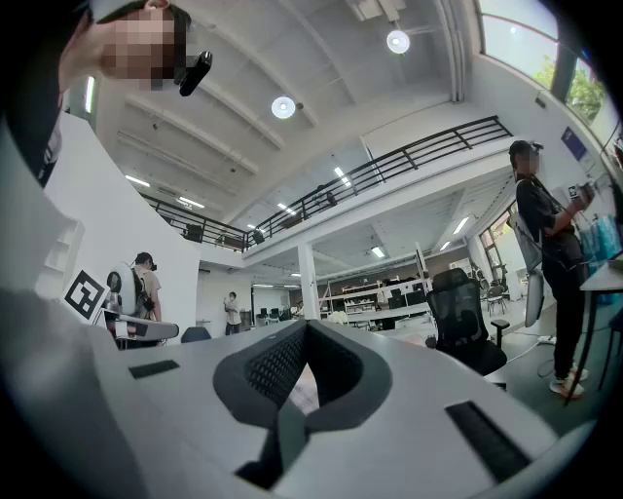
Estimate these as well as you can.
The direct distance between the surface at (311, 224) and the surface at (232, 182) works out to 504.5 cm.
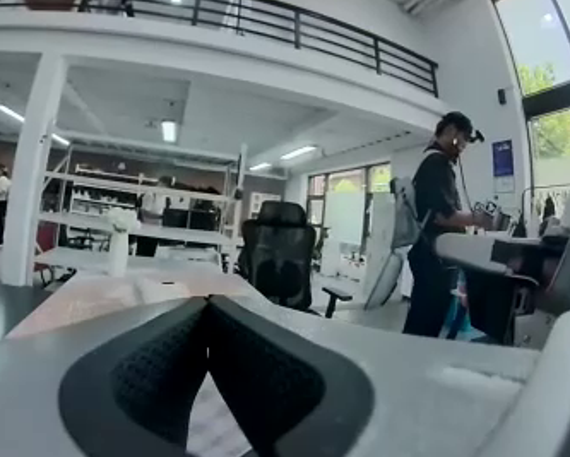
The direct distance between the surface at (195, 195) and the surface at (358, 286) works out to 384.7 cm.
